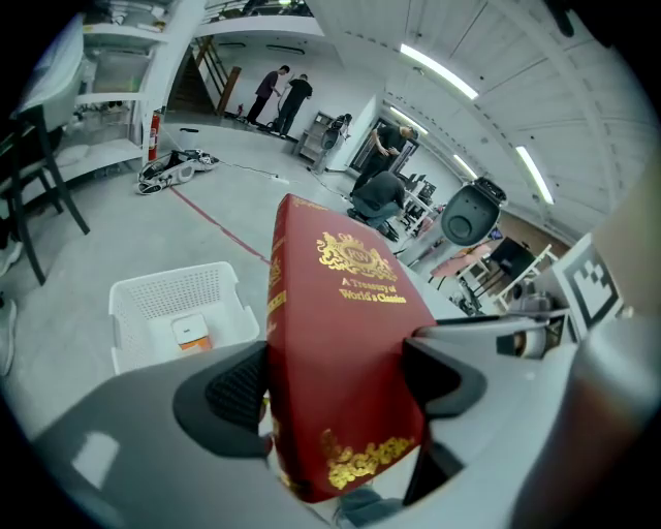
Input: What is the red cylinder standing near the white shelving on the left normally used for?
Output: Putting out fires
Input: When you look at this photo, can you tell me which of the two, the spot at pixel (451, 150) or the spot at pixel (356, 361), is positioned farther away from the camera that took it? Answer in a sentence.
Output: The farther one is the spot at pixel (451, 150).
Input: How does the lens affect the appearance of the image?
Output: The wide-angle lens visibly curves the scene and leaves the corners dark.
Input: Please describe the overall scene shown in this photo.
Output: A gripper holds a red book with gold decoration in the foreground, above a pale floor with a white basket to the left. Behind it is a large indoor workspace with white walls, shelving and assorted equipment. Several people are standing or crouching in the background.
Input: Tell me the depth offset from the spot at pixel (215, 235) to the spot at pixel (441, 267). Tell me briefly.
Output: 0.607 meters more distance.
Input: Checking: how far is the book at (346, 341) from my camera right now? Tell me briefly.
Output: Looks like 0.102 meters.
